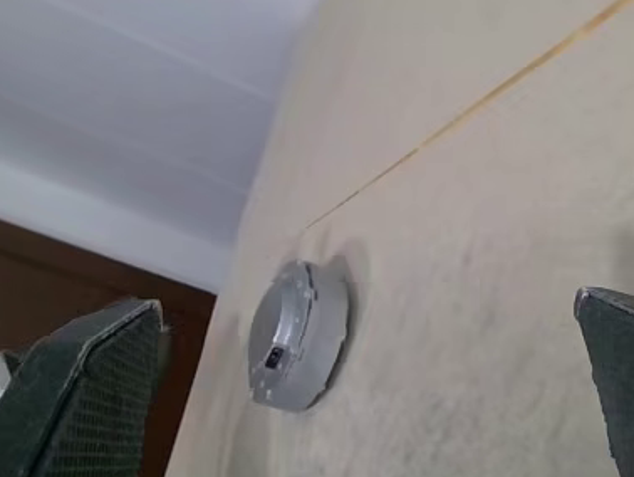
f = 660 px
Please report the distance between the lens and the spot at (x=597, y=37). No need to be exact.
about 26 centimetres
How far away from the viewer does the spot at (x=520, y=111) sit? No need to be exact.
about 29 centimetres
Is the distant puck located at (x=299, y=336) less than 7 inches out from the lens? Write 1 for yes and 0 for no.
0
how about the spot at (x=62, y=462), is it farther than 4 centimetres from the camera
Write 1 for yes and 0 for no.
1
